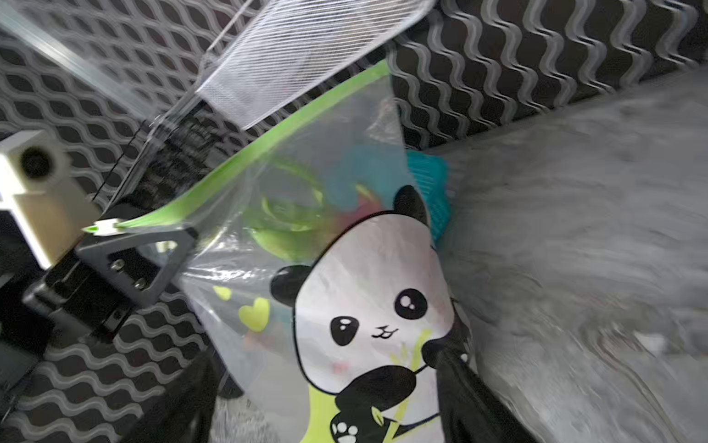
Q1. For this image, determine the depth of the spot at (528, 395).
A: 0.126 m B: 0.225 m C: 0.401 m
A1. C: 0.401 m

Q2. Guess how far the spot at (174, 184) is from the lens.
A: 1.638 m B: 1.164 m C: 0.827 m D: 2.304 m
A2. C: 0.827 m

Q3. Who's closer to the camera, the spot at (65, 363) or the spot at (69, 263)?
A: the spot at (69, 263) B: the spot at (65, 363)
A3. A: the spot at (69, 263)

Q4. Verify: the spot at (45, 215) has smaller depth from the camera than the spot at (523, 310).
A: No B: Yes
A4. B: Yes

